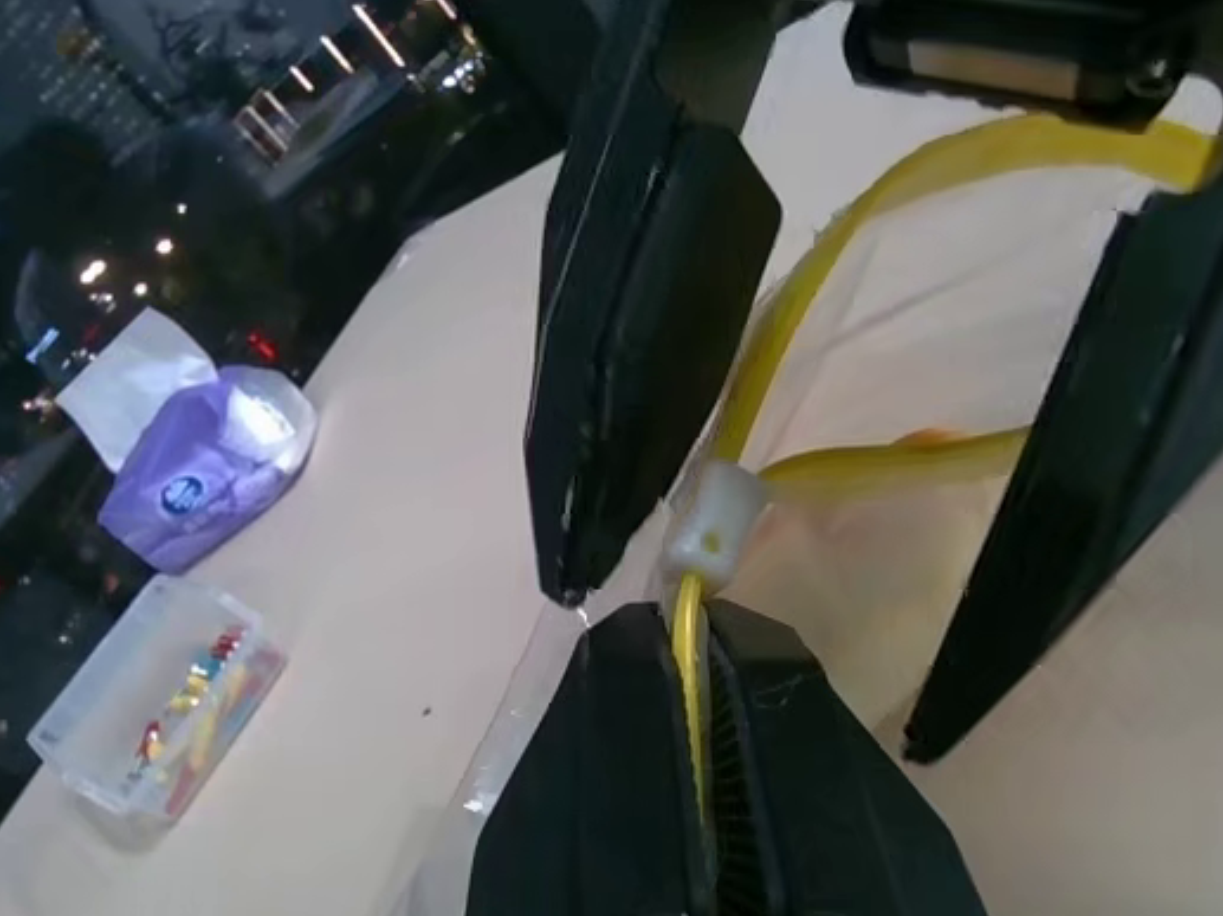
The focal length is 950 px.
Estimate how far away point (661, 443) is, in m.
0.10
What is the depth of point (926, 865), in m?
0.06
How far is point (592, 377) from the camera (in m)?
0.09
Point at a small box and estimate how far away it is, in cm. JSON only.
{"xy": [138, 730], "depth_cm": 45.5}
